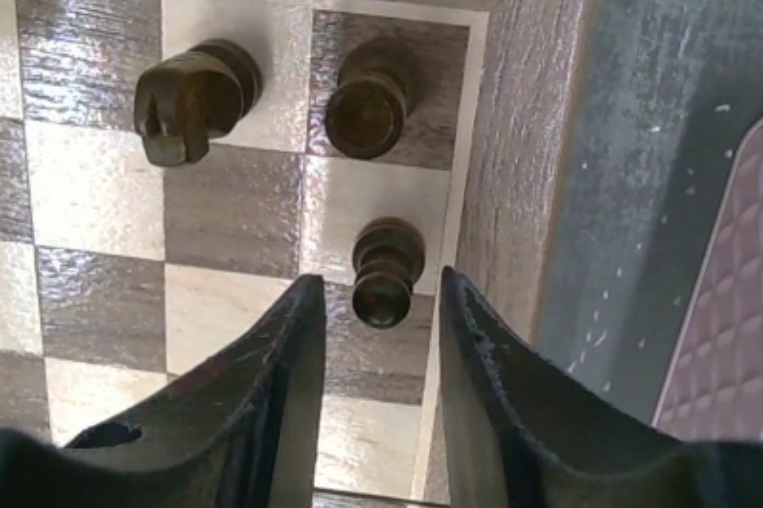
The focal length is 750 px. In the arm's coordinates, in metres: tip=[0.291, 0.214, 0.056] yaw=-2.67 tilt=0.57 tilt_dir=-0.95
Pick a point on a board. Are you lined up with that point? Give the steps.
Board: pixel (0, 267)
Going straight down, the gripper lands at: (383, 288)
Gap right in the picture ≈ -0.091 m
Gap up in the picture ≈ -0.006 m (as if seen from straight overhead; perspective puts the point's pixel above the landing spot)
Picture right, in the arm's axes = (cos(yaw), sin(yaw)) = (cos(-2.67), sin(-2.67)) = (-0.891, -0.454)
Picture up, in the arm's axes = (-sin(yaw), cos(yaw)) = (0.454, -0.891)
Move = gap right × picture right + gap up × picture up = -0.091 × (-0.891, -0.454) + (-0.006) × (0.454, -0.891) = (0.078, 0.047) m
Goal = tip + move = (0.291, 0.214) + (0.078, 0.047) = (0.369, 0.261) m
Length of the move = √(0.078² + 0.047²) = 0.091 m
Lined up (within 0.02 m)? 0.091 ≥ 0.02, so no
